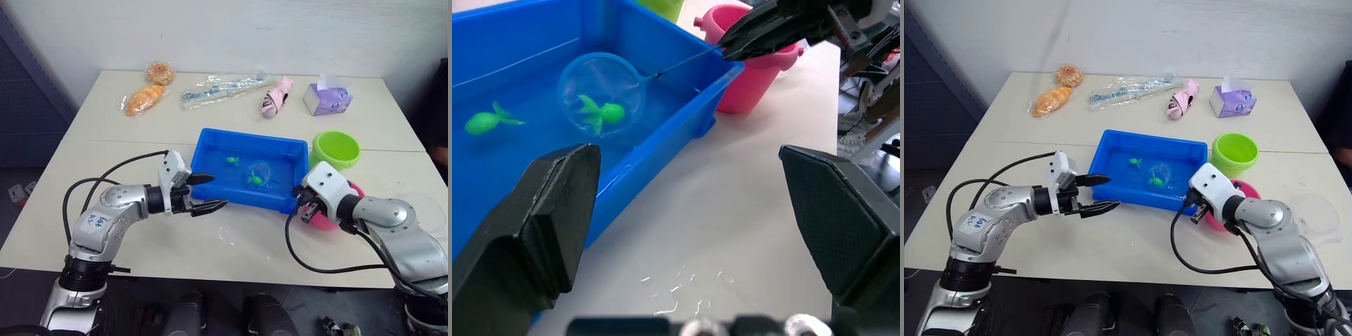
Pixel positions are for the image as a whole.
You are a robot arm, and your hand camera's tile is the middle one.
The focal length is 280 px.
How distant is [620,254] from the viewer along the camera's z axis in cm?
21.1

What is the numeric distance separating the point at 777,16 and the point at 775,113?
0.195m

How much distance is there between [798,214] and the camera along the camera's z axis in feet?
0.285

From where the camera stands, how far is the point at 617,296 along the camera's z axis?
19.2cm

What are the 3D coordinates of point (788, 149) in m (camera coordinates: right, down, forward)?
(0.040, -0.006, 0.095)

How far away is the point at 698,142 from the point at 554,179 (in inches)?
9.92

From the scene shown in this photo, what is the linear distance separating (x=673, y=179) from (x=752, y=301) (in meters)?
0.126

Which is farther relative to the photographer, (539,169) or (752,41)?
(752,41)

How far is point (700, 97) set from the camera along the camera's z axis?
0.231 metres

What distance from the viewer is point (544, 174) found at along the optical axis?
0.215ft

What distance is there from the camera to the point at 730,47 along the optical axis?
0.833 feet

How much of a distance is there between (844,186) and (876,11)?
205 mm

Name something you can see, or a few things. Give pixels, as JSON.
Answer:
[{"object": "pink bucket", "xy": [752, 77]}]

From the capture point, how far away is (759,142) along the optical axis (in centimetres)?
34.1

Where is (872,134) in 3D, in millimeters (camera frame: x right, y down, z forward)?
(823, -131, 1120)

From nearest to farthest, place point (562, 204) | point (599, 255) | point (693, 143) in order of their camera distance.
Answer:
point (562, 204), point (599, 255), point (693, 143)

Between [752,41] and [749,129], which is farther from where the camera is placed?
[749,129]

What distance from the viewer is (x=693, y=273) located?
217mm
